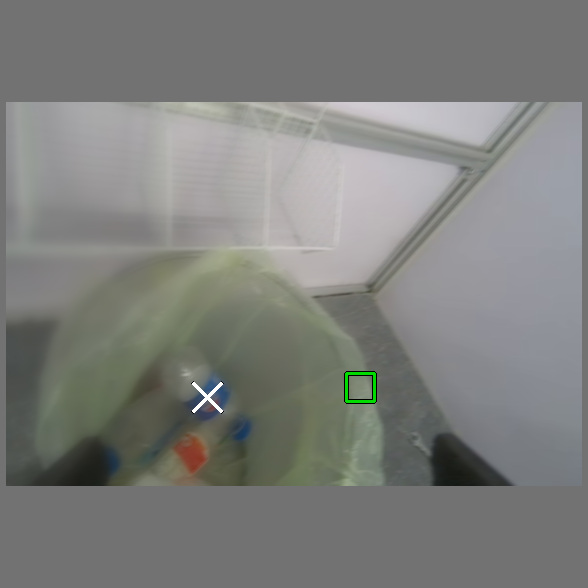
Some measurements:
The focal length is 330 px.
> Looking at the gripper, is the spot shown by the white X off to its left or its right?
Confirmed: left.
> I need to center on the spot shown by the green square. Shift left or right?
The spot shown by the green square? right.
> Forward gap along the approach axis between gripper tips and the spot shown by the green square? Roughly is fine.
About 16 centimeters along the axis.
